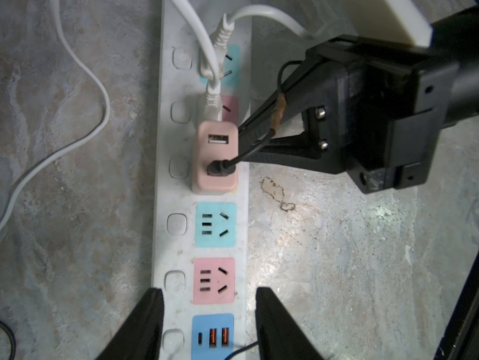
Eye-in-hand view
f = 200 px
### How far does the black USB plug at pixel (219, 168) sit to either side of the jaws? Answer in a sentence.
The left/right displacement of the black USB plug at pixel (219, 168) relative to the tool tip is 0.005 m to the right.

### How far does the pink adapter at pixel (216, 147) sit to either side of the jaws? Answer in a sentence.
Relative to the jaws, the side-to-side position of the pink adapter at pixel (216, 147) is 0.004 m to the right.

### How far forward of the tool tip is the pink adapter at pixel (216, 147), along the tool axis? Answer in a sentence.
Measured along the approach axis, the fingertips are short of the pink adapter at pixel (216, 147) by 0.052 m.

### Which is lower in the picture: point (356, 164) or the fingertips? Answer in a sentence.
The fingertips are lower in the picture.

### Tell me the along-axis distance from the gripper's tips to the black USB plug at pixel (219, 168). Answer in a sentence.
The black USB plug at pixel (219, 168) lies ahead of the gripper tips, along the gripper axis, by 0.042 m.

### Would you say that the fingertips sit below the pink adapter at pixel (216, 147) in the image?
Yes.

